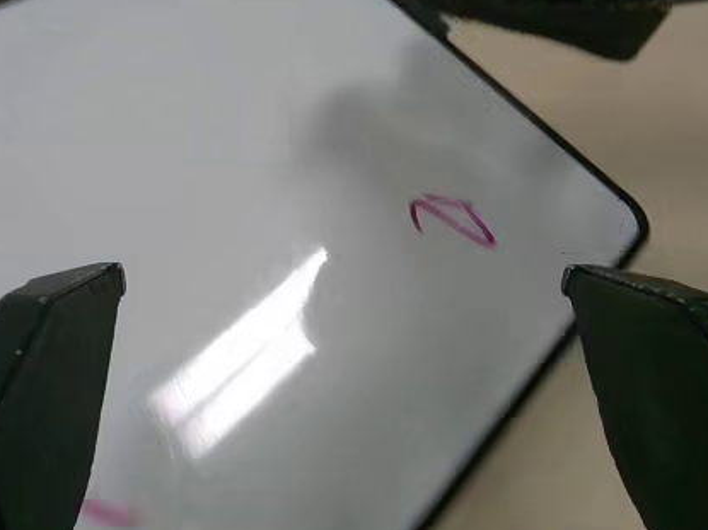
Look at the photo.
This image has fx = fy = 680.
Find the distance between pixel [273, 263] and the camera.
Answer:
Approximately 18.5 cm.
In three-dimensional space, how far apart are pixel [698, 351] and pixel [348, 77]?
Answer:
Approximately 17.6 cm.
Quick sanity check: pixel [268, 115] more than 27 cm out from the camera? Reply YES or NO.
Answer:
NO.
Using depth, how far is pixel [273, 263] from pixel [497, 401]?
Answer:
Approximately 7.0 cm.
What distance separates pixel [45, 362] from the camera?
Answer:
Approximately 7.0 cm.
